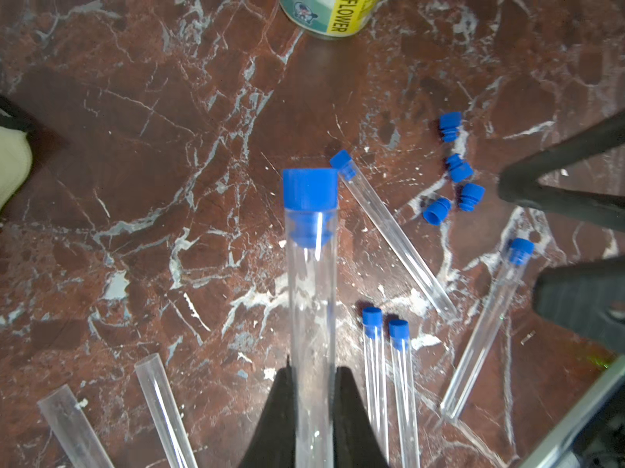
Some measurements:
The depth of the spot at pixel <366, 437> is 2.5 in.
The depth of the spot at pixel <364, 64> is 8.4 in.
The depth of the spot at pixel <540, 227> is 9.6 in.
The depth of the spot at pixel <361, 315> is 8.5 in.
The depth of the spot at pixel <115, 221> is 7.3 in.
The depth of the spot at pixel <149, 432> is 7.5 in.
